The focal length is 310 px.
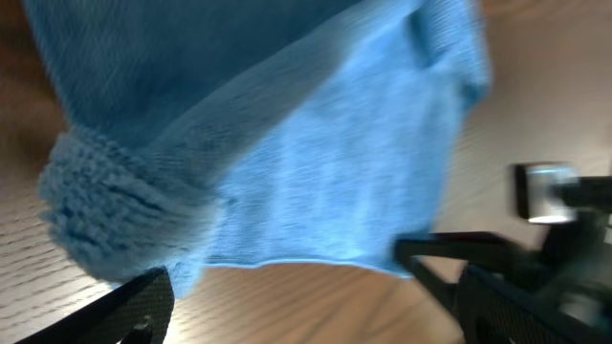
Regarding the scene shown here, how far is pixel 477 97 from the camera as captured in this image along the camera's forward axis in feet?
0.81

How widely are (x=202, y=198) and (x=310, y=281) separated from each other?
0.13 m

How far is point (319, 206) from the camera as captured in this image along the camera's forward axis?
186 mm

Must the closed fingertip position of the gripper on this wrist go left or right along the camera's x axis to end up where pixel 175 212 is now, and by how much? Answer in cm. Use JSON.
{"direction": "left", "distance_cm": 3.9}

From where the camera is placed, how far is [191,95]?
0.13m

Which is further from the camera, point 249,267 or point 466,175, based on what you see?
point 466,175

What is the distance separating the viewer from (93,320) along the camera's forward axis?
0.06 m

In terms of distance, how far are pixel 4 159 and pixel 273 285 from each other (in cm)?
13.7

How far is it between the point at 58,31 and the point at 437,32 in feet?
0.60

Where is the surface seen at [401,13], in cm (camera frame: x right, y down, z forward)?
(4.9, -8.3, 16.2)

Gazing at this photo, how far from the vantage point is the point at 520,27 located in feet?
0.94

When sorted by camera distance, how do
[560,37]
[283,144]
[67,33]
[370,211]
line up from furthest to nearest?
[560,37] > [370,211] > [283,144] > [67,33]

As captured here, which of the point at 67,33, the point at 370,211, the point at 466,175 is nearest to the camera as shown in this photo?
the point at 67,33

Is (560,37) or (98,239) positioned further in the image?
(560,37)

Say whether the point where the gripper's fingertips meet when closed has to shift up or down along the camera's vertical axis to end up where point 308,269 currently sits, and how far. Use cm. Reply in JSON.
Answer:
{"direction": "down", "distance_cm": 2.9}

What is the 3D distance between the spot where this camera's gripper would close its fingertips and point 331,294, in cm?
13.4

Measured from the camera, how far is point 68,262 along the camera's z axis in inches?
4.85

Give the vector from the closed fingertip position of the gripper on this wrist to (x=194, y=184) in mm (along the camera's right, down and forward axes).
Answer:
(-35, -30, 2)

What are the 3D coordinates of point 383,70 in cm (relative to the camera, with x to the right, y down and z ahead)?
(4.7, -6.4, 19.2)

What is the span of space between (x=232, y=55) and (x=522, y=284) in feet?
0.68

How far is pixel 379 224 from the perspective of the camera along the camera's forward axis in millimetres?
218

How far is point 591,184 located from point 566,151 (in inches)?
12.80

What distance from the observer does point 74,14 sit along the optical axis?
107 millimetres

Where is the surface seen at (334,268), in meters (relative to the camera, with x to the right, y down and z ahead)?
(0.018, 0.066, 0.213)

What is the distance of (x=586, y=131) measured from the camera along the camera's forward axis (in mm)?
472
